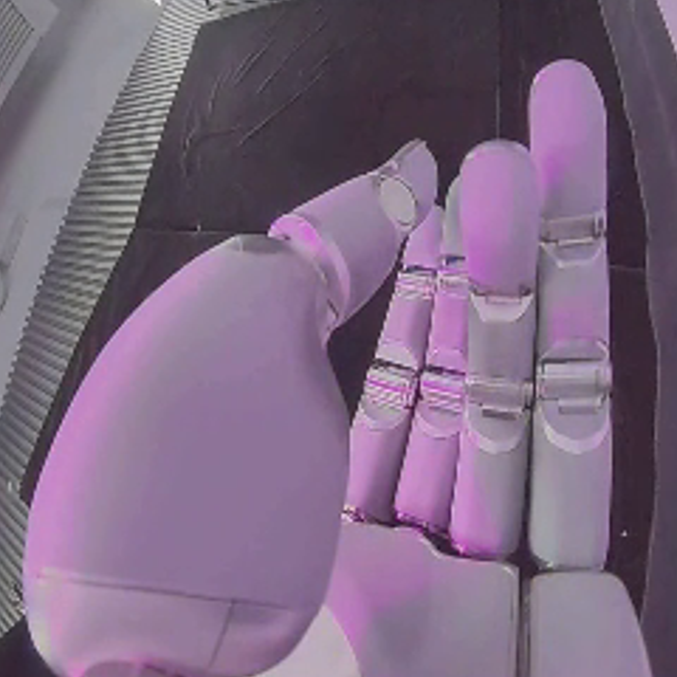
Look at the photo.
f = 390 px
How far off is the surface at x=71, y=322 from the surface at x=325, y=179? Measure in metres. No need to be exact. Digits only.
1.00
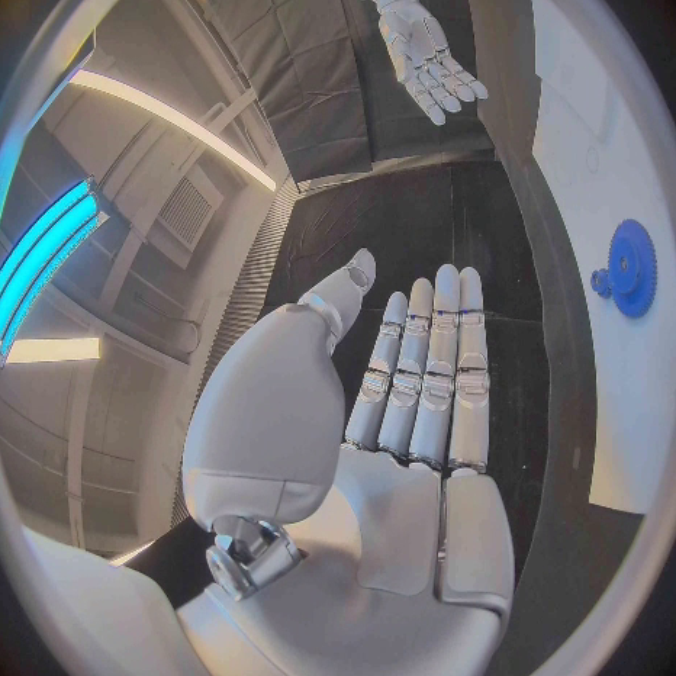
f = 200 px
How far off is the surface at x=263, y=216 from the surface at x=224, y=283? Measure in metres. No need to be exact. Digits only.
0.63
